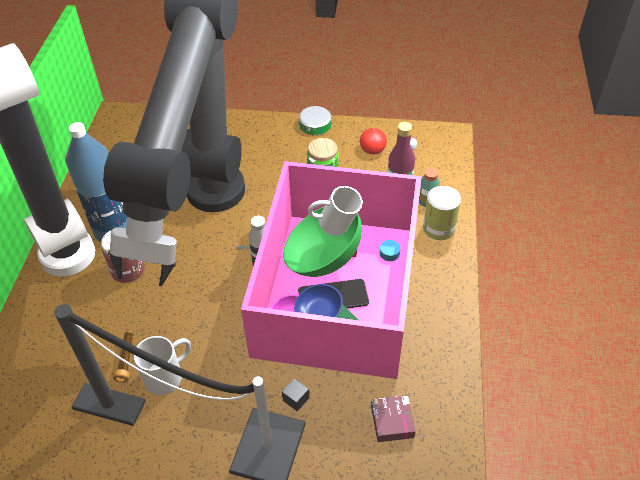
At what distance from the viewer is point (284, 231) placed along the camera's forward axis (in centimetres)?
163.4

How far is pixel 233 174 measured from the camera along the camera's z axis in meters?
1.683

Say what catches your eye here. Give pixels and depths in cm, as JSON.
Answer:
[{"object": "bottle", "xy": [90, 182], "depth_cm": 151.5}, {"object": "can", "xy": [315, 120], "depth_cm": 188.2}]

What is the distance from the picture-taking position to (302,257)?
158.1 cm

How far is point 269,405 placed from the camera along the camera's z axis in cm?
139.3

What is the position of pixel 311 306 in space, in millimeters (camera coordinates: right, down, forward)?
(-17, 134, 1460)

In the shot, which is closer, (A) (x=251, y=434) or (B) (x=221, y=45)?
(A) (x=251, y=434)

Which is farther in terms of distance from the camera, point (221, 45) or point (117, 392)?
point (221, 45)

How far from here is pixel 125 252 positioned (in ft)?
4.477

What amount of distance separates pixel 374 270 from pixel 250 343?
34.2 cm

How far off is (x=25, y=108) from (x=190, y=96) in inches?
11.40

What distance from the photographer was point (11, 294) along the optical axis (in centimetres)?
157.4

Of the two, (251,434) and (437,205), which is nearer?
(251,434)

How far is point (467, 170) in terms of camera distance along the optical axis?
180.4cm

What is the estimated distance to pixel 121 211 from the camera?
5.332 ft

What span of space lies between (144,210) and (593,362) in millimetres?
1583

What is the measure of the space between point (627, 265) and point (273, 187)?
4.621 feet

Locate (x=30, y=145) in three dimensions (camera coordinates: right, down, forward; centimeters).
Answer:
(-52.0, -17.0, 129.9)
